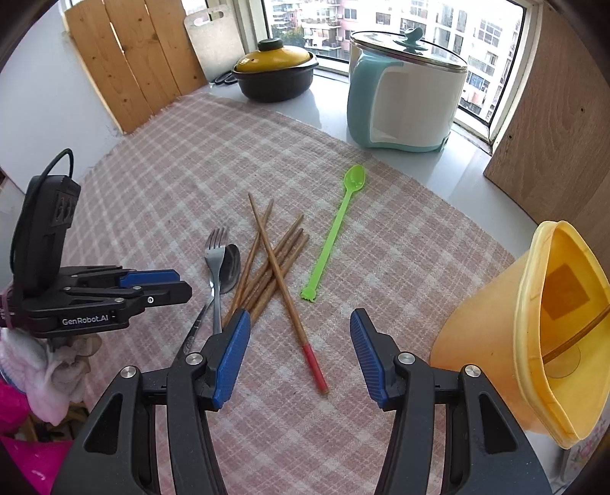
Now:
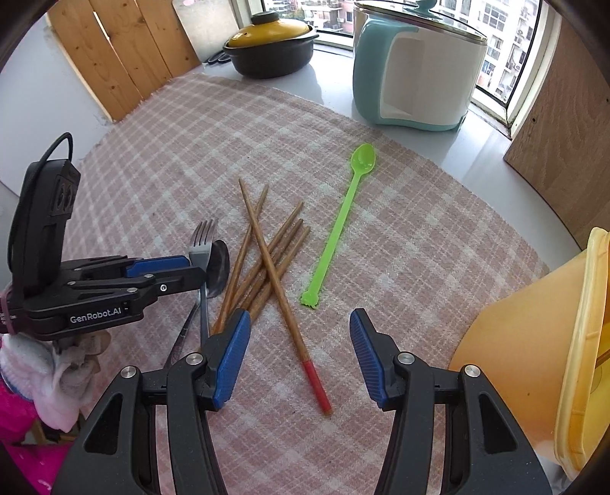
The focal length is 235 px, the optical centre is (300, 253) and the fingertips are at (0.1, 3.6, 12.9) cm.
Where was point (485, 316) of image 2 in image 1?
[462, 310]
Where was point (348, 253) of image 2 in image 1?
[341, 257]
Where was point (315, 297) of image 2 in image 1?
[313, 292]
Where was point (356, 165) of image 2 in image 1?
[348, 183]
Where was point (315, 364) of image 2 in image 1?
[314, 349]
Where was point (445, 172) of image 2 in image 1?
[426, 188]
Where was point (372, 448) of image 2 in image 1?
[365, 427]
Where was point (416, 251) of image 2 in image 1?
[399, 255]
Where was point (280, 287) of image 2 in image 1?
[284, 284]
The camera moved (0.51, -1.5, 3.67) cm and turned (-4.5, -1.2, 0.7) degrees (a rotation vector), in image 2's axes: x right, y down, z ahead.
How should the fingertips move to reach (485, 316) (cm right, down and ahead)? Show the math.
In image 1: (462, 310)
Lens distortion: too large to triangulate
Estimated depth ≈ 13.7 cm
Right of the camera ≈ 14.6 cm
Down from the camera ≈ 5.0 cm
From the fingertips = (right, down, depth) - fingertips = (14.6, 5.0, 13.7) - (0.1, 3.6, 12.9) = (14.5, 1.4, 0.8) cm
Would the fingertips close on that exact spot? no
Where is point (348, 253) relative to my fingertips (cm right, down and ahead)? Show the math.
In image 1: (341, 257)
Lens distortion: small
Without the rotation = (341, 257) rotated by (4.5, 1.2, -0.7) degrees = (346, 238)
Parallax in y = 238 - 253 = -15 px
Pixels from centre = 238 - 253 = -15 px
Depth = (focal length * move down - pixels from centre * move ahead) / parallax = (235 * (-1.5) - (-15) * 3.67) / (-15) = (-352.5 - (-55.05)) / (-15) = -297.45 / (-15) = 19.8 cm
Right of the camera = (x - centre x) * depth / focal length = (348 - 300) * 19.8 / 235 = 4.0 cm
Down from the camera = (y - centre y) * depth / focal length = (253 - 253) * 19.8 / 235 = 0.0 cm
From the fingertips = (right, down, depth) - fingertips = (4.0, 0.0, 19.8) - (0.1, 3.6, 12.9) = (3.9, -3.6, 6.9) cm
Would the fingertips close on that exact spot? no
